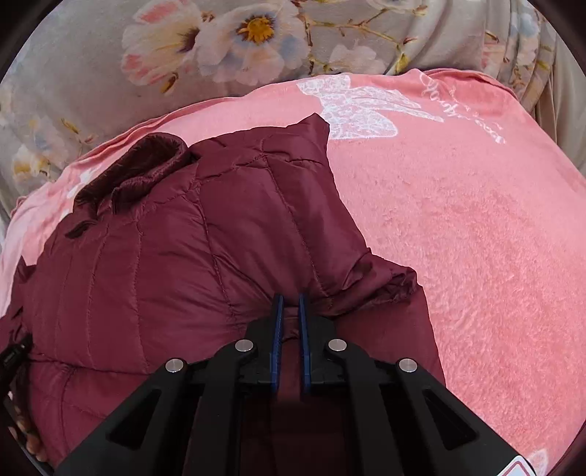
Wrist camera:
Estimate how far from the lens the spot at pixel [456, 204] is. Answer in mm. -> 147
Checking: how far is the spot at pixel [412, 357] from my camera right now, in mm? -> 78
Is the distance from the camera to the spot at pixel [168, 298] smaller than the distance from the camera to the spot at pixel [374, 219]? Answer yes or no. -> yes
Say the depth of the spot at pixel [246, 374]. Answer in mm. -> 61
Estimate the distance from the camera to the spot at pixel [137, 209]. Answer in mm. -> 170
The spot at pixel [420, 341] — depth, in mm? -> 82
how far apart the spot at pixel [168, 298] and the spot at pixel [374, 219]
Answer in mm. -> 142
